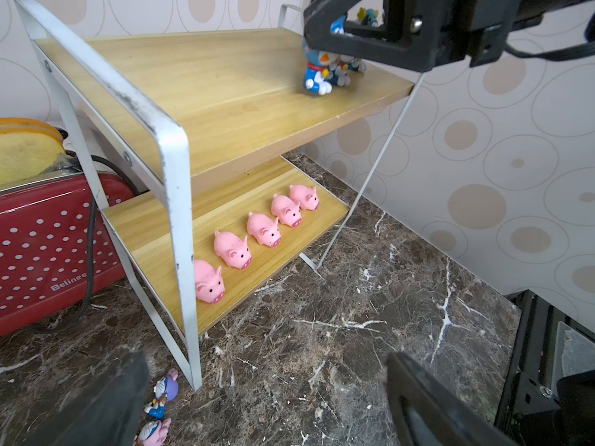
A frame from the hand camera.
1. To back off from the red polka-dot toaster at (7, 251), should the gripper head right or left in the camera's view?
right
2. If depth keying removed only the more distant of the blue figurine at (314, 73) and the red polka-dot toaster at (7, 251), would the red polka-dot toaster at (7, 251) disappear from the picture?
yes
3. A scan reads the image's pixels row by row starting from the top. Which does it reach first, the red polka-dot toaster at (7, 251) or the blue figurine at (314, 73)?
the blue figurine
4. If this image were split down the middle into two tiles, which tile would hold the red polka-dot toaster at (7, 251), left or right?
left
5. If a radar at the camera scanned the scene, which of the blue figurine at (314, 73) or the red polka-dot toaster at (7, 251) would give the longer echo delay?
the red polka-dot toaster
